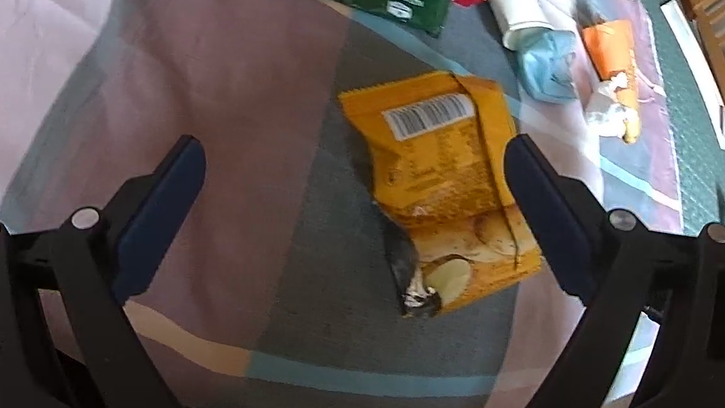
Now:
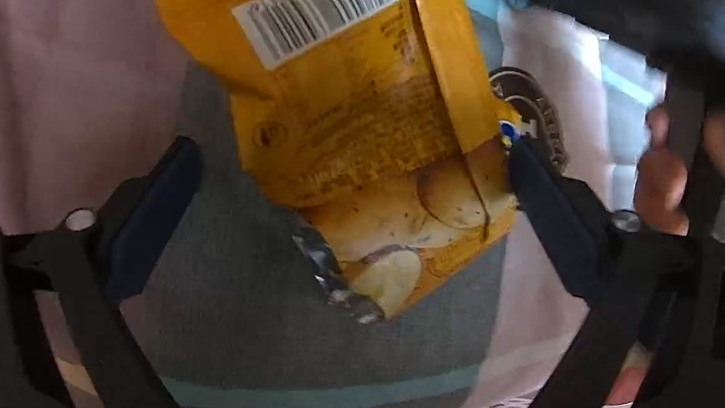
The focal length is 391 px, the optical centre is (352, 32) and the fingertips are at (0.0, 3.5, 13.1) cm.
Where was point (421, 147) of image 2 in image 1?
[478, 203]
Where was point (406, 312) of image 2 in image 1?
[451, 314]
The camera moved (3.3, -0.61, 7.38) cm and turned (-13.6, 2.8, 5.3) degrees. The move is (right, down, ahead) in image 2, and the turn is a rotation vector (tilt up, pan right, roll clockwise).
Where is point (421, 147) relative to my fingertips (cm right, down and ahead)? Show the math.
Match in image 1: (478, 203)
Lens distortion: too large to triangulate
Depth by eye ~ 10.3 cm
Right of the camera ~ 1.9 cm
Down from the camera ~ 3.2 cm
From the fingertips = (right, down, depth) - fingertips = (1.9, 3.2, 10.3) - (0.0, 3.5, 13.1) = (1.9, -0.3, -2.8) cm
Would the fingertips close on that exact spot? maybe
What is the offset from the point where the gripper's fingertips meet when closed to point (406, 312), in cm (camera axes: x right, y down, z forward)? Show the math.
Match in image 1: (451, 314)
Lens distortion: too large to triangulate
Depth by eye ~ 12.9 cm
Right of the camera ~ 2.2 cm
Down from the camera ~ 11.5 cm
From the fingertips = (right, down, depth) - fingertips = (2.2, 11.5, 12.9) - (0.0, 3.5, 13.1) = (2.2, 8.0, -0.2) cm
Would the fingertips close on that exact spot? no
